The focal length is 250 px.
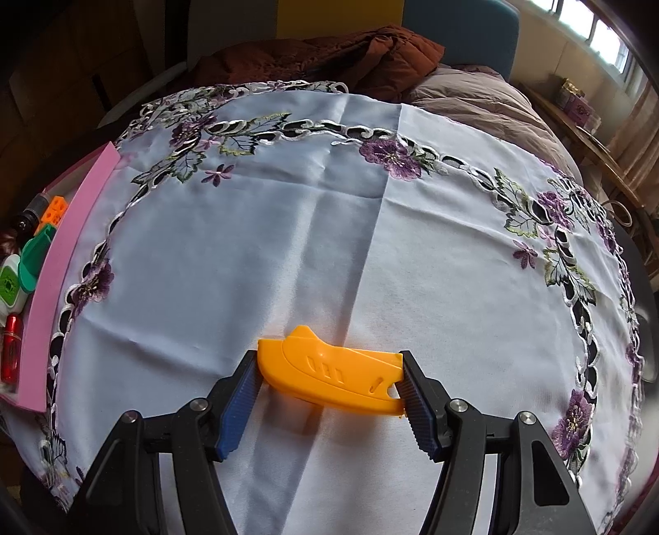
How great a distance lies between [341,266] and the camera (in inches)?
5.97

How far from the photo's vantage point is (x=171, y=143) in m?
0.217

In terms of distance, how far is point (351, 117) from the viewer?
22.9cm

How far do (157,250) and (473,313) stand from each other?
0.717 ft

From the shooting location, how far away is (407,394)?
96 mm

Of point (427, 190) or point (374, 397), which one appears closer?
point (374, 397)

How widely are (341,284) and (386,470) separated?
0.353ft

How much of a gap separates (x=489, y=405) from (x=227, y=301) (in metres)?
0.168

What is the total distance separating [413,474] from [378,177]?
0.207m

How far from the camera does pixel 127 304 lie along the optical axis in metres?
0.130

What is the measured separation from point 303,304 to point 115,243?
0.165 meters

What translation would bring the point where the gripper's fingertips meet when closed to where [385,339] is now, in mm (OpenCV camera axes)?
(30, -8, 5)

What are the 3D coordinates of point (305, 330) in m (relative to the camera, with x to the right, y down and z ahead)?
(-0.010, 0.019, 0.112)

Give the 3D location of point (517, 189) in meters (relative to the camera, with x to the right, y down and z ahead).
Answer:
(0.205, -0.106, 0.202)

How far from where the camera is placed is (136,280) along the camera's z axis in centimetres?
13.9

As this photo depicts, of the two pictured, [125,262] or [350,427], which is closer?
[350,427]

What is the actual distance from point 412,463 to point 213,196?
0.723 ft

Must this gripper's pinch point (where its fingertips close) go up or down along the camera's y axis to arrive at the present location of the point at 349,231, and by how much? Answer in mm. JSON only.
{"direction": "up", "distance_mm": 73}

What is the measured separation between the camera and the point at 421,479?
98mm

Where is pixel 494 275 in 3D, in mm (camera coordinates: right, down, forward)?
(121, -9, 156)

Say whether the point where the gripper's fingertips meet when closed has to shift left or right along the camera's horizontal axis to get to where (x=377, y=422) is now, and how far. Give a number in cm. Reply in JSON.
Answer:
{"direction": "right", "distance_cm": 2.4}

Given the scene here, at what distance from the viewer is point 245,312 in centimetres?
13.6

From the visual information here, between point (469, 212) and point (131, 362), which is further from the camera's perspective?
point (469, 212)

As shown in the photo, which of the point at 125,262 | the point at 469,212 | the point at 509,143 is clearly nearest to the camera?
the point at 125,262

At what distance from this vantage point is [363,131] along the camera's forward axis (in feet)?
0.714

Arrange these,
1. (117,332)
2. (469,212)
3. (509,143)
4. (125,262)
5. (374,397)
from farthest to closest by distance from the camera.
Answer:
(509,143), (469,212), (125,262), (117,332), (374,397)

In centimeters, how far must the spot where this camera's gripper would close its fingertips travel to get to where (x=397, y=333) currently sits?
3.9
